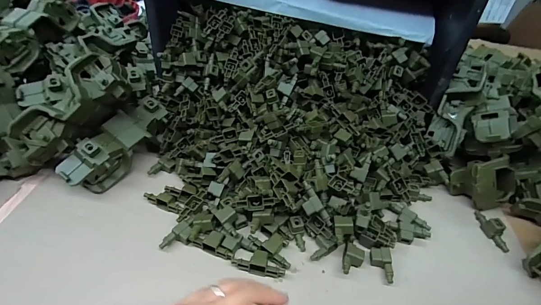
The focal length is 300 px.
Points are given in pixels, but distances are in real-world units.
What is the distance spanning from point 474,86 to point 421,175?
0.169 meters

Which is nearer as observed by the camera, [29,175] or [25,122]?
[25,122]

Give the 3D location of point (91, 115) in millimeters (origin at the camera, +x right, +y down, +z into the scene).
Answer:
(-264, -54, 445)

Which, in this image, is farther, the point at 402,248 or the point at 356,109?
the point at 356,109

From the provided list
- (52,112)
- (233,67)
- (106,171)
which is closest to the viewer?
(52,112)

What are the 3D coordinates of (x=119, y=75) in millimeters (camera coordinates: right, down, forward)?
(-219, -111, 436)

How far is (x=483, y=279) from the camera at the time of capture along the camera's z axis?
39.8cm

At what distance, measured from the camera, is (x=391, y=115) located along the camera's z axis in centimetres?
52.7

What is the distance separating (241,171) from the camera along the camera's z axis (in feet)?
1.483

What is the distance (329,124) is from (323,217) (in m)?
0.181

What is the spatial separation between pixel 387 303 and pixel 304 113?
29.3 cm

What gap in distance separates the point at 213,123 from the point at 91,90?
0.190 m

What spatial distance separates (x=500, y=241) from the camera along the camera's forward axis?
1.439 ft

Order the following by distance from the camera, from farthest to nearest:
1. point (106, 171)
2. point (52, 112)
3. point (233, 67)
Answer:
point (233, 67) → point (106, 171) → point (52, 112)

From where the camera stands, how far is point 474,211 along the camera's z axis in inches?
18.95

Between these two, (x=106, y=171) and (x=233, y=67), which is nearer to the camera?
(x=106, y=171)

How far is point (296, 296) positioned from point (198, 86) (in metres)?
0.388

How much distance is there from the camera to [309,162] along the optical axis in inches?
18.73

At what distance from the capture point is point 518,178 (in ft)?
1.576

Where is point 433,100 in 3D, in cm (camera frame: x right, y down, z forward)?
(28.2, -9.0, 52.4)

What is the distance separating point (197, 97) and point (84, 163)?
220 mm

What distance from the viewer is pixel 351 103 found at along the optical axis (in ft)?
1.713

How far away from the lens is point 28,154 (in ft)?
1.417
